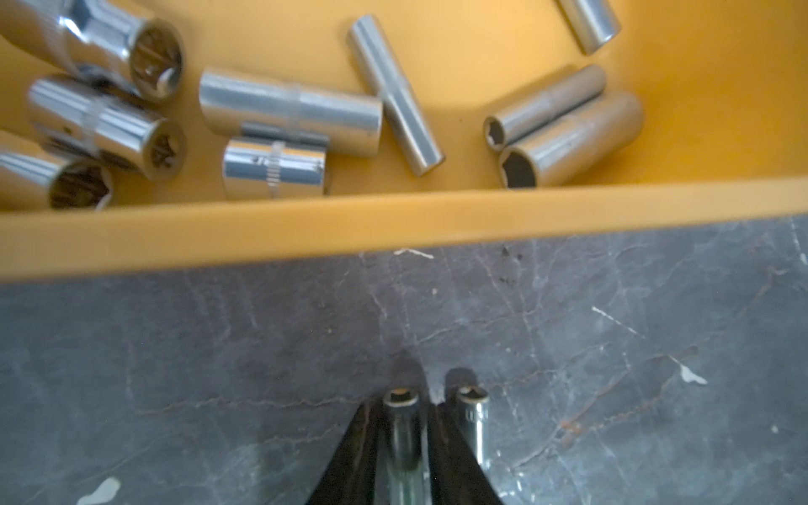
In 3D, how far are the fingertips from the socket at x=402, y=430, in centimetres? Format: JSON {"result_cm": 0.5}
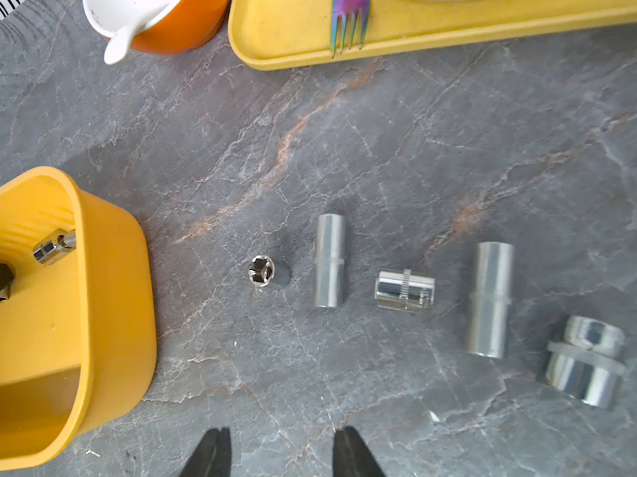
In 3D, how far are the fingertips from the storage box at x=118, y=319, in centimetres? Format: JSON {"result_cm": 14.0}
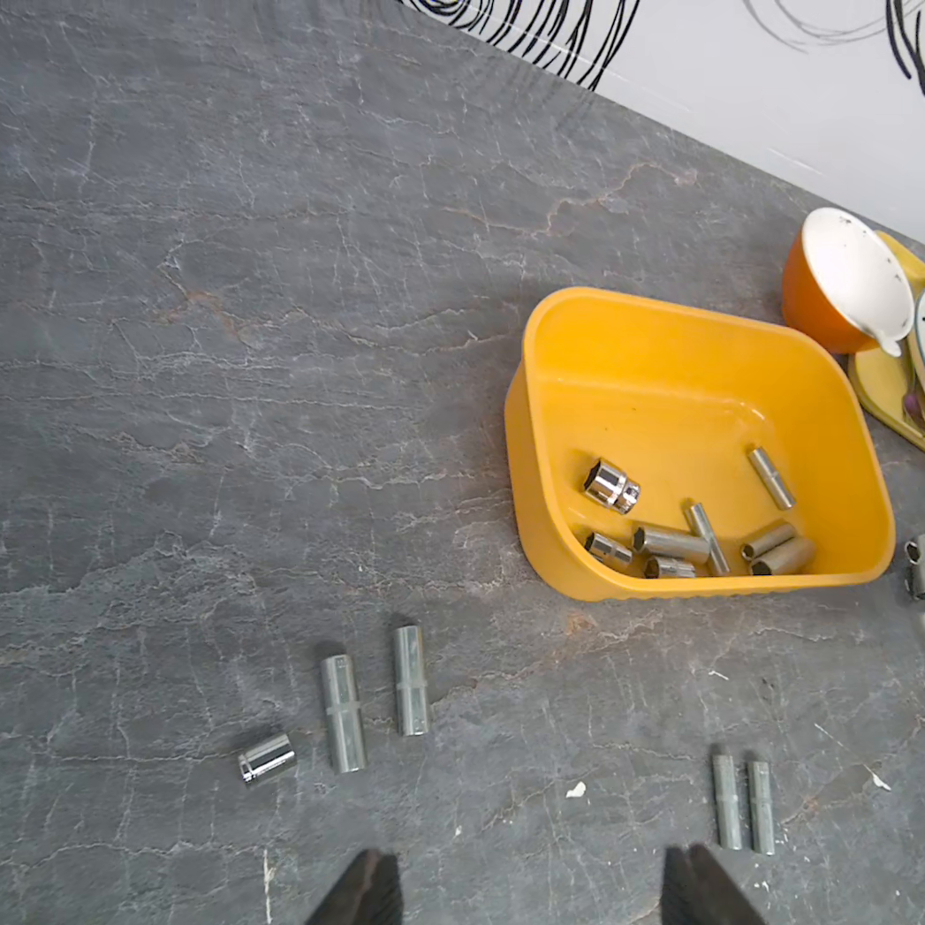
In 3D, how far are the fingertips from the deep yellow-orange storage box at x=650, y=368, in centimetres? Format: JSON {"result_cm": 34.6}
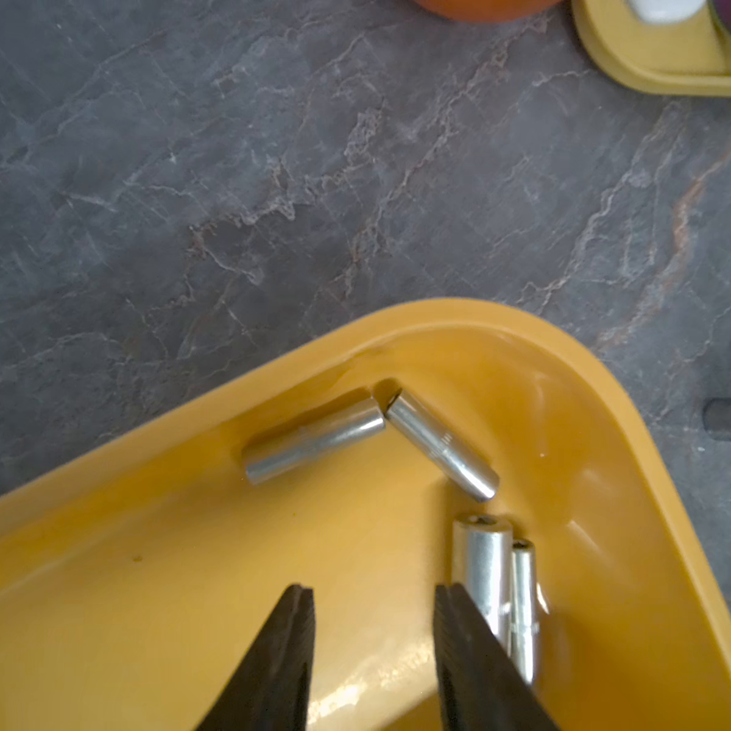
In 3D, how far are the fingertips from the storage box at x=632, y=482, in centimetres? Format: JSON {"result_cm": 6.6}
